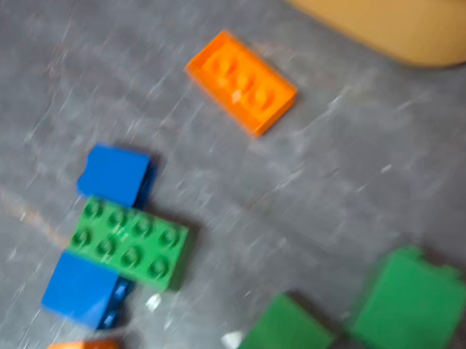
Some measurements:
With respect to the picture, does the blue lego seen at (x=87, y=290) head down or up to reach the yellow tub seen at (x=428, y=11)?

up

If the yellow tub seen at (x=428, y=11) were picked up and set down at the blue lego seen at (x=87, y=290), which way would it have moved across the image: left or right?

left

Based on the image, is the blue lego seen at (x=87, y=290) more than 4 in across?

no

